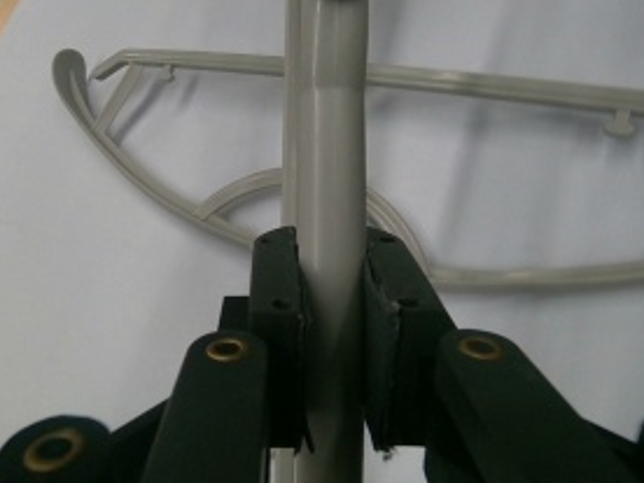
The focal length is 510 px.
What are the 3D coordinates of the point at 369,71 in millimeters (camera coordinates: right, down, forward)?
(22, -80, 242)

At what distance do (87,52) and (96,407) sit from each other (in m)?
0.249

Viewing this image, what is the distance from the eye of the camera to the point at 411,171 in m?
0.238

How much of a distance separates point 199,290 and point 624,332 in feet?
0.588

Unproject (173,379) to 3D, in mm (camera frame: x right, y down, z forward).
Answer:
(-71, 66, 237)

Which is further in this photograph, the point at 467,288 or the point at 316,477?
the point at 467,288

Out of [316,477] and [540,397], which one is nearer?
[540,397]

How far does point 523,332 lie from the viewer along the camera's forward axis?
199 mm

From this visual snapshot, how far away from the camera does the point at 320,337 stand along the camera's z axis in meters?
0.092

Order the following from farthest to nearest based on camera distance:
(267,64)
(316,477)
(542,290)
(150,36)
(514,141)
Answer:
(150,36)
(267,64)
(514,141)
(542,290)
(316,477)

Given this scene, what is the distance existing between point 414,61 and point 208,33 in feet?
0.448

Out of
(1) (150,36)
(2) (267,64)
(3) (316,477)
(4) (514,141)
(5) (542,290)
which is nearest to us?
(3) (316,477)

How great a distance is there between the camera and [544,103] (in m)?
0.216

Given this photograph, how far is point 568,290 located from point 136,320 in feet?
0.650

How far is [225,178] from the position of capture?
10.63 inches

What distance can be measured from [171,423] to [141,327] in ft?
0.696

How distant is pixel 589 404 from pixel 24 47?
0.433m

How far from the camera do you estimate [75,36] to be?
36.0 centimetres

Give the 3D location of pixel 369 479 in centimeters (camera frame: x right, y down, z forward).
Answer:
(1.8, 9.2, 19.8)

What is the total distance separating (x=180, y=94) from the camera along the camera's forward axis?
303 millimetres

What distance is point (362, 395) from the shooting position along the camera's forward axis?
9.2 centimetres

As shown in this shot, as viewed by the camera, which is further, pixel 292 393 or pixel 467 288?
pixel 467 288

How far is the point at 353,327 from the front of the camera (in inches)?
3.63
